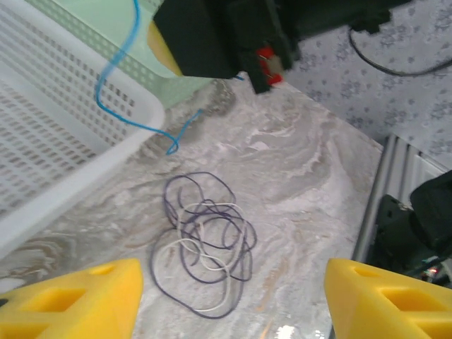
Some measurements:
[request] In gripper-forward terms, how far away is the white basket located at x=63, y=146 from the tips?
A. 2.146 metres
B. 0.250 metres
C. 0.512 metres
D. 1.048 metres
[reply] B. 0.250 metres
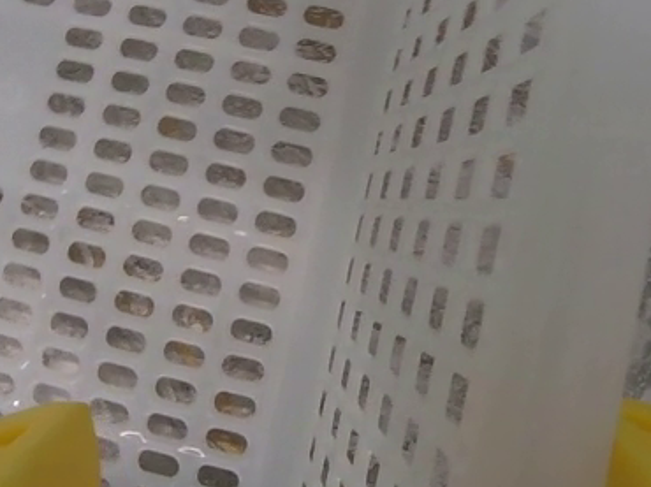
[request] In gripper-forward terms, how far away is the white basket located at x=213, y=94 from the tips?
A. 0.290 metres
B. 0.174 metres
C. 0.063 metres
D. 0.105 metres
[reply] D. 0.105 metres
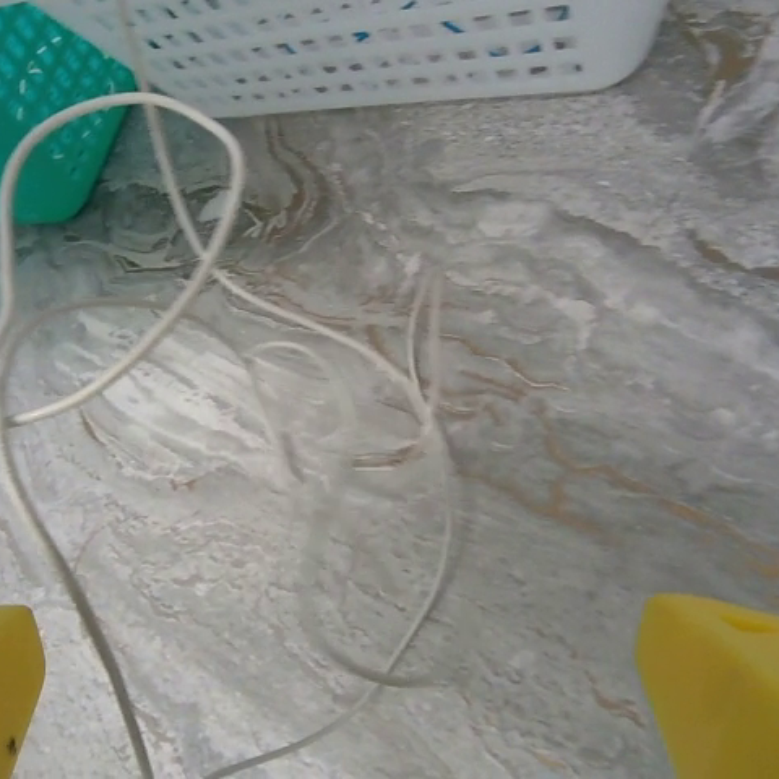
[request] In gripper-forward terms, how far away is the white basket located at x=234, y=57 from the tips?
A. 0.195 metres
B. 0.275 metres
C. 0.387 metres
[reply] A. 0.195 metres
